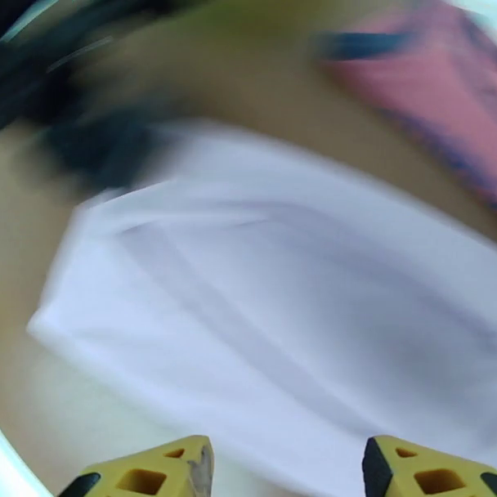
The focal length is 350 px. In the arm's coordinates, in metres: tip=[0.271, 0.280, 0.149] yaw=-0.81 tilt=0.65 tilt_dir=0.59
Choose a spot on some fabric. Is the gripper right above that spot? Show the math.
Fabric: at (290, 311)
Where the gripper would land: (276, 378)
Offset right in the image ≈ 0.010 m
Offset up in the image ≈ 0.046 m
Image right, in the arm's axes = (cos(yaw), sin(yaw)) = (cos(-0.81), sin(-0.81)) = (0.689, -0.724)
Image up, in the arm's axes = (-sin(yaw), cos(yaw)) = (0.724, 0.689)
Move = offset right · image right + offset up · image up = 0.010 · (0.689, -0.724) + 0.046 · (0.724, 0.689) = (0.040, 0.024) m
New position = tip + move = (0.271, 0.280) + (0.040, 0.024) = (0.311, 0.304) m
Length of the move = √(0.040² + 0.024²) = 0.047 m
Lined up (within 0.02 m)? 0.047 ≥ 0.02, so no
